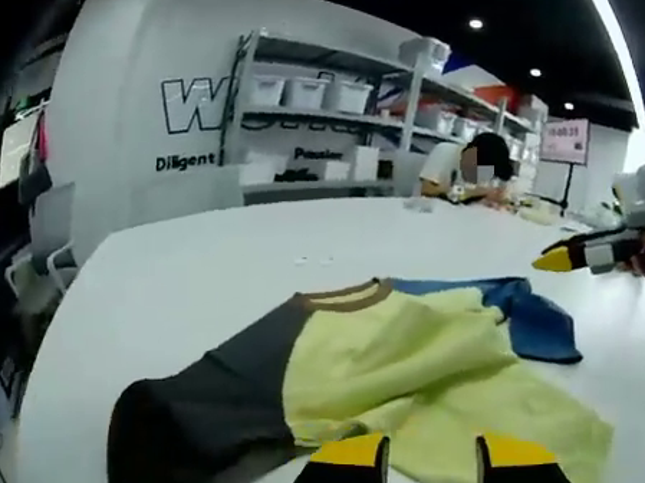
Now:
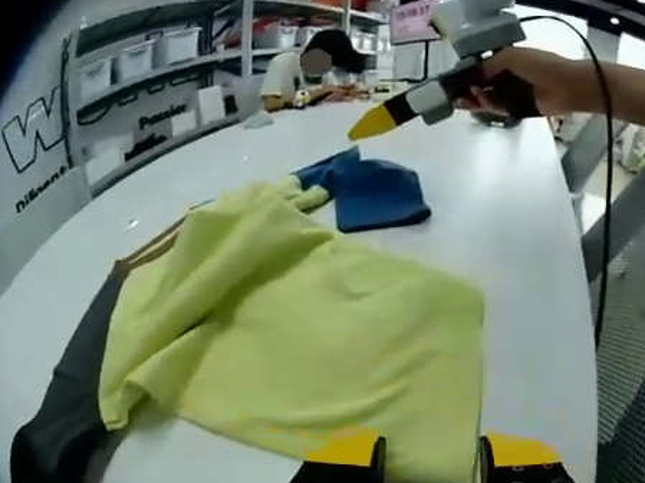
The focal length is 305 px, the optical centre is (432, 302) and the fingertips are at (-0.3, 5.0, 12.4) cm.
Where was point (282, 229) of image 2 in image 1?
[490, 348]
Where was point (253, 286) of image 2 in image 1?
[457, 383]
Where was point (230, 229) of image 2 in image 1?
[442, 328]
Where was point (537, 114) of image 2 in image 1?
out of view
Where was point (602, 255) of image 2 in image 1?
out of view
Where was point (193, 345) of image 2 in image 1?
[405, 410]
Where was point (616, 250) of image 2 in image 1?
out of view
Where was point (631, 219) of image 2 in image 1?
out of view
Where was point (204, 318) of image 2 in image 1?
[414, 392]
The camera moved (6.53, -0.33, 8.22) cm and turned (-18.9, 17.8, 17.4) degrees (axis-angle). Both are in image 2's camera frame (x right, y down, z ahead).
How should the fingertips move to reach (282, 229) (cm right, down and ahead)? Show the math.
In image 1: (490, 348)
Lens distortion: too large to triangulate
Depth ≈ 18.2 cm
Right of the camera ≈ -10.0 cm
Down from the camera ≈ -4.9 cm
From the fingertips = (right, down, depth) - fingertips = (-10.0, -4.9, 18.2) - (-0.3, 5.0, 12.4) = (-9.7, -9.9, 5.8) cm
Between the fingers? no
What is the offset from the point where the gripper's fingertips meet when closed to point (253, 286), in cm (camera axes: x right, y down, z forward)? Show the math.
In image 1: (457, 383)
Lens distortion: too large to triangulate
Depth ≈ 17.3 cm
Right of the camera ≈ -11.5 cm
Down from the camera ≈ -1.0 cm
From the fingertips = (right, down, depth) - fingertips = (-11.5, -1.0, 17.3) - (-0.3, 5.0, 12.4) = (-11.2, -6.0, 4.9) cm
Between the fingers? no
